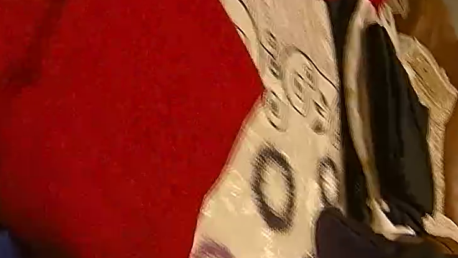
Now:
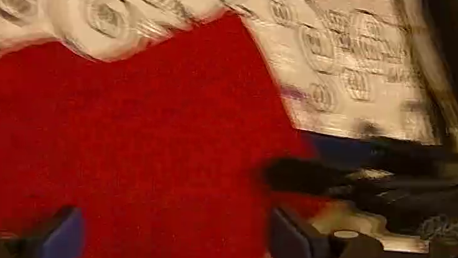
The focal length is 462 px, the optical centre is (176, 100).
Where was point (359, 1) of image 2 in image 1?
[301, 41]
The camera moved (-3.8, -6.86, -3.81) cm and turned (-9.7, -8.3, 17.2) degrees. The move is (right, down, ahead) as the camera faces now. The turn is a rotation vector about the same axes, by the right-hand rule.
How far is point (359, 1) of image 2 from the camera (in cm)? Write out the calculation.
Match in image 1: (301, 41)
Lens distortion: too large to triangulate
Depth by eye ~ 43.6 cm
